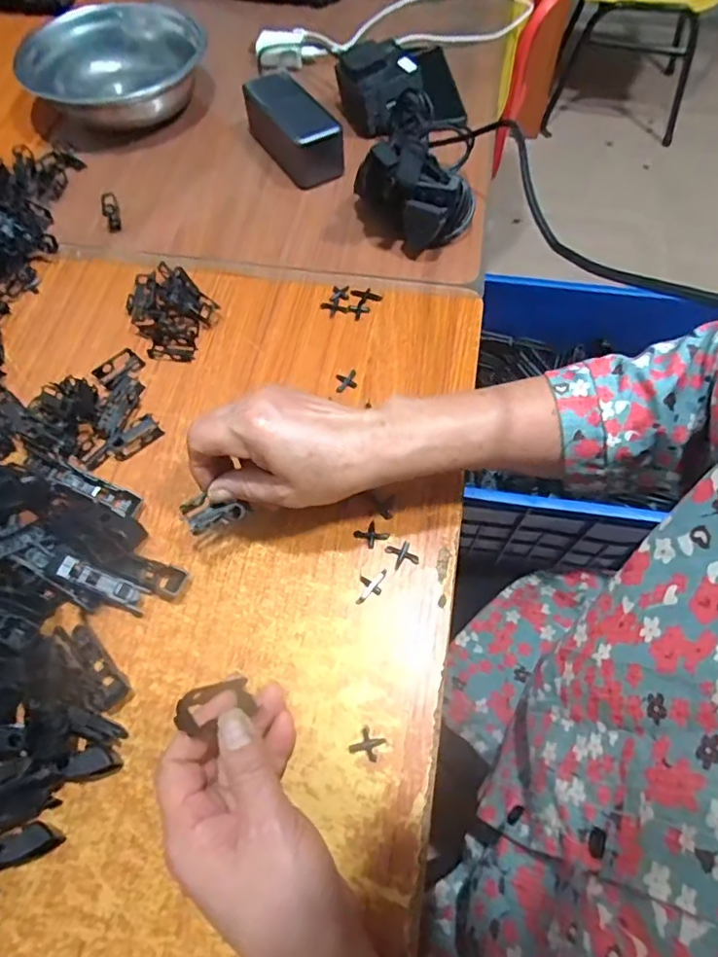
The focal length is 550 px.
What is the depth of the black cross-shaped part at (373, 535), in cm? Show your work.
Edge pixels: (353, 534), (389, 536)
Real span ≈ 2.6 cm
Span in the image = √((389 - 353)² + (536 - 534)²) = 36 px
Distance = focal length · real span / span in the image = 550 · 2.6 / 36 = 39.7 cm
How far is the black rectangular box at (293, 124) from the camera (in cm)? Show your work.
Edge pixels: (250, 79), (338, 178)
Real span ≈ 14.0 cm
Span in the image = √((338 - 250)² + (178 - 79)²) = 132 px
Distance = focal length · real span / span in the image = 550 · 14.0 / 132 = 58.3 cm
